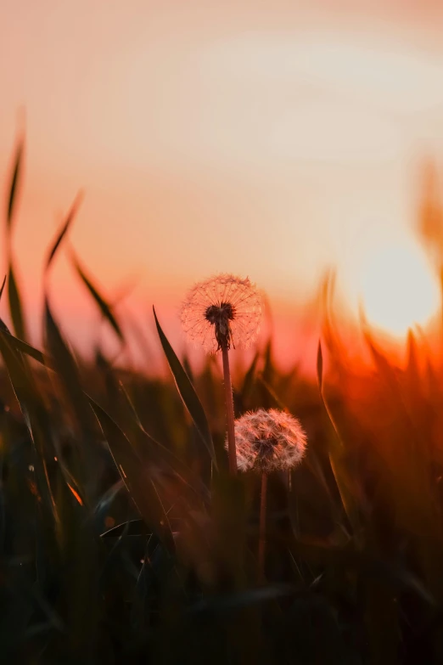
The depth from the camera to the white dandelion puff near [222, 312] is 602 mm.
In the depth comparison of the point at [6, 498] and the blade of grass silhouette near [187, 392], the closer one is the blade of grass silhouette near [187, 392].
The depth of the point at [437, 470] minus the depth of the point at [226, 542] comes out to 154 mm.
